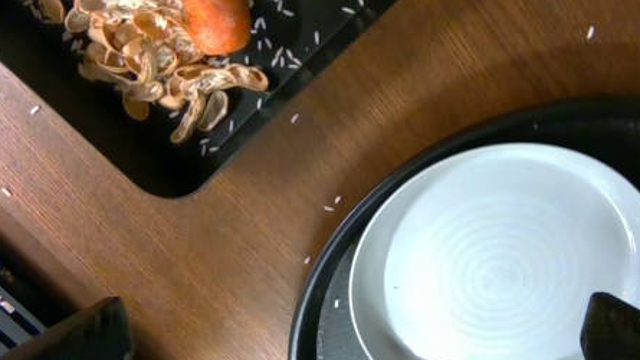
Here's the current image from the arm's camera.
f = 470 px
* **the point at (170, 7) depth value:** 9.6 inches
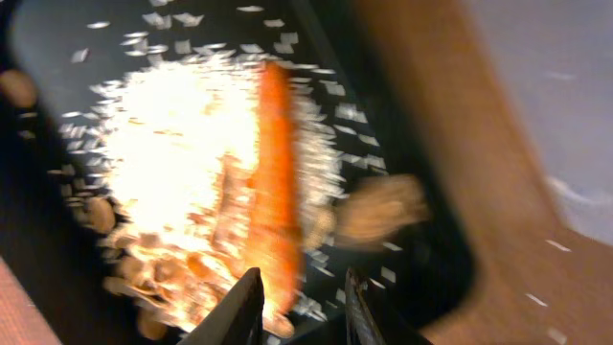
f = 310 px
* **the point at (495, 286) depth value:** 7.9 inches
